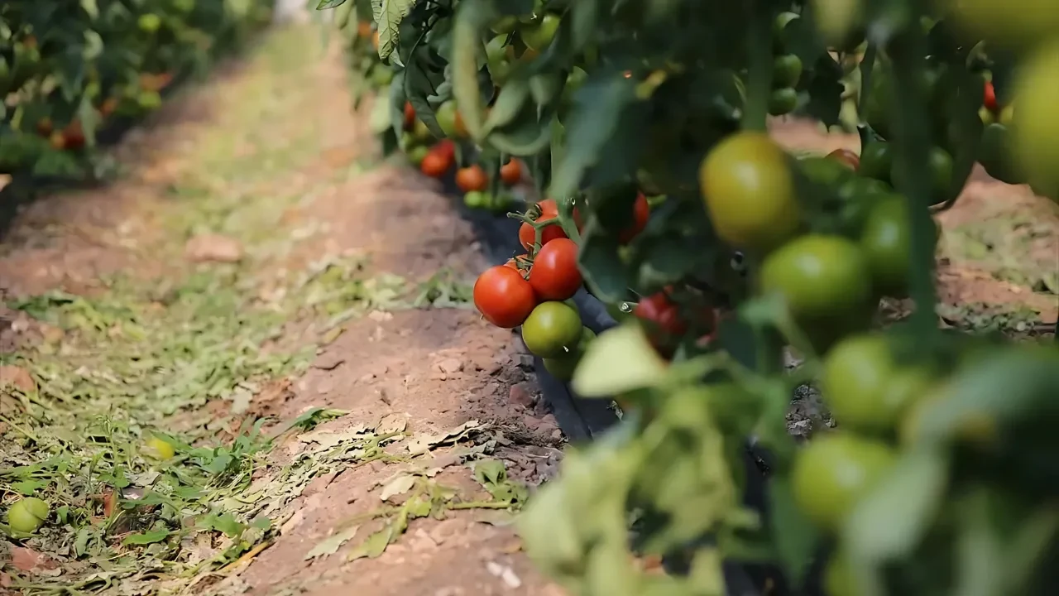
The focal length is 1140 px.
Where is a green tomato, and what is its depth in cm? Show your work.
Position in the image: (836, 475)
Opposite edges: (798, 508), (880, 441)
Size in the image = √((880 − 798)² + (508 − 441)²) = 106 px
Real size ≈ 5.8 cm
Distance = focal length × real size ÷ size in the image = 1140 × 5.8 ÷ 106 = 62.4 cm
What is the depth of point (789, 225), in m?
0.693
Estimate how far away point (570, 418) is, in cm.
120.7
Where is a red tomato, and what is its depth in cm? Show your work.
Position in the image: (669, 318)
Opposite edges: (632, 313), (715, 324)
Size in the image = √((715 − 632)² + (324 − 313)²) = 84 px
Real size ≈ 6.2 cm
Distance = focal length × real size ÷ size in the image = 1140 × 6.2 ÷ 84 = 84.1 cm
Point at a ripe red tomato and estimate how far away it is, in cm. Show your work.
Position in the image: (503, 297)
Opposite edges: (483, 272), (524, 319)
Size in the image = √((524 − 483)² + (319 − 272)²) = 62 px
Real size ≈ 6.0 cm
Distance = focal length × real size ÷ size in the image = 1140 × 6.0 ÷ 62 = 110.3 cm
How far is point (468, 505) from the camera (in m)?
1.032
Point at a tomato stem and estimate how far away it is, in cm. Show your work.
Position in the image: (916, 172)
Opposite edges: (907, 32), (929, 338)
Size in the image = √((929 − 907)² + (338 − 32)²) = 307 px
Real size ≈ 17.9 cm
Distance = focal length × real size ÷ size in the image = 1140 × 17.9 ÷ 307 = 66.5 cm
